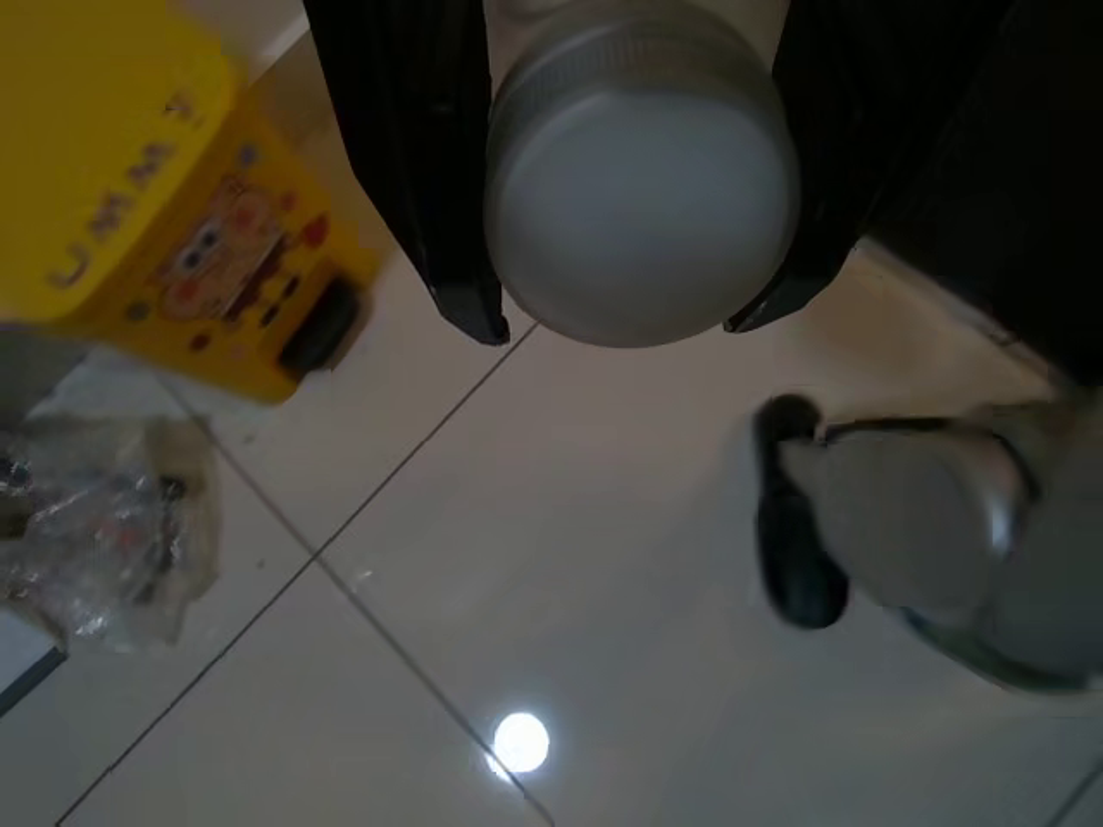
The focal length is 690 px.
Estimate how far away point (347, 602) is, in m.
0.614
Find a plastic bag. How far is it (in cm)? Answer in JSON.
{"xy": [102, 534], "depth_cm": 63.4}
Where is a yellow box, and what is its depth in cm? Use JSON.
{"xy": [138, 190], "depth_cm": 44.6}
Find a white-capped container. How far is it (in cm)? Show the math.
Position in the image: (640, 173)
Edge pixels: (486, 174), (798, 174)
Size in pixels = 798 − 486 = 312 px
Actual size ≈ 3.4 cm
Distance from the camera = focal length × actual size / size in pixels = 690 × 3.4 / 312 = 7.5 cm
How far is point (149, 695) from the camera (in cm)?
61.8
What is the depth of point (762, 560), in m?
0.564
